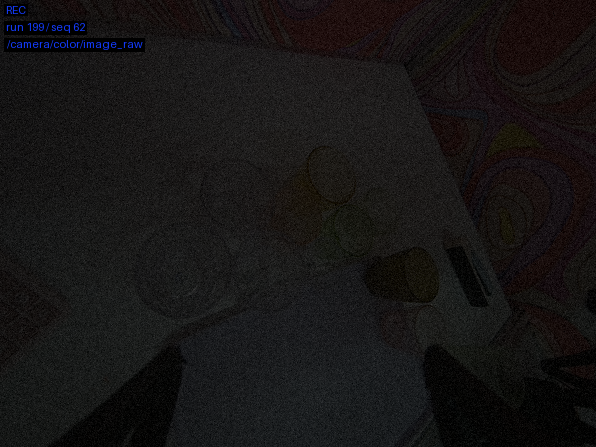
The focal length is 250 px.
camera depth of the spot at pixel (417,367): 445 millimetres
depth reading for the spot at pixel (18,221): 257 millimetres
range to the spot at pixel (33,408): 231 millimetres
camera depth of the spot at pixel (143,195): 316 millimetres
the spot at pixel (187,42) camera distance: 402 millimetres
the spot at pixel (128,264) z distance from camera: 291 millimetres
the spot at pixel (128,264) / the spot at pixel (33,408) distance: 134 millimetres
